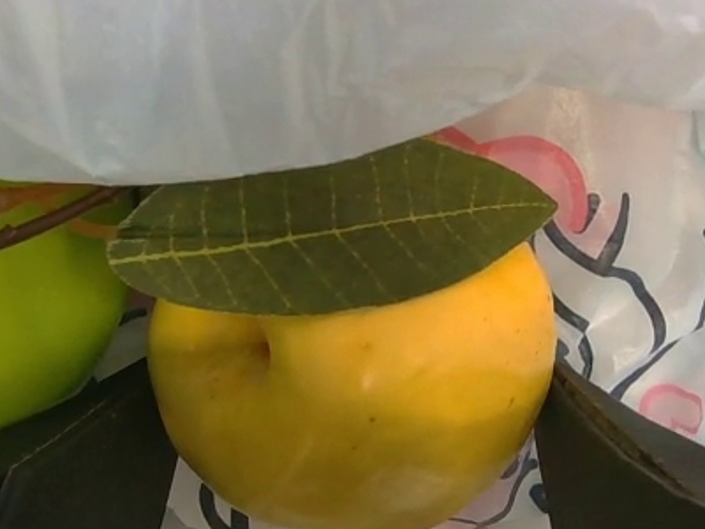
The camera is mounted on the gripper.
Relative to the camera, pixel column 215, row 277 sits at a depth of 9.9 cm.
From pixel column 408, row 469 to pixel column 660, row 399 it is 11.2 cm.
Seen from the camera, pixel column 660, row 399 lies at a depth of 18.8 cm.
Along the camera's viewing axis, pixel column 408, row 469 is 10.7 cm out.
